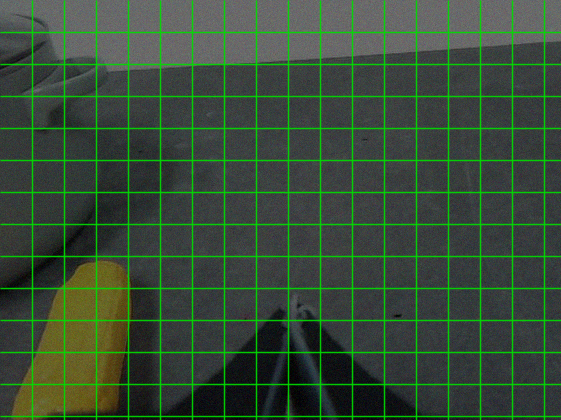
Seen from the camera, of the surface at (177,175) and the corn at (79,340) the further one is the surface at (177,175).
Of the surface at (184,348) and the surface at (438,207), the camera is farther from the surface at (438,207).
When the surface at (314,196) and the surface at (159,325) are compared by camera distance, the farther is the surface at (314,196).
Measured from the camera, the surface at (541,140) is 45.1 centimetres away.
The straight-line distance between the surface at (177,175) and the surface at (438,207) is 22.9 centimetres.
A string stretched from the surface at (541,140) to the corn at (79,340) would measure 41.4 centimetres.
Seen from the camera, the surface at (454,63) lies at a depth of 65.8 centimetres.
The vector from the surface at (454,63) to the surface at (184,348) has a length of 54.5 centimetres.
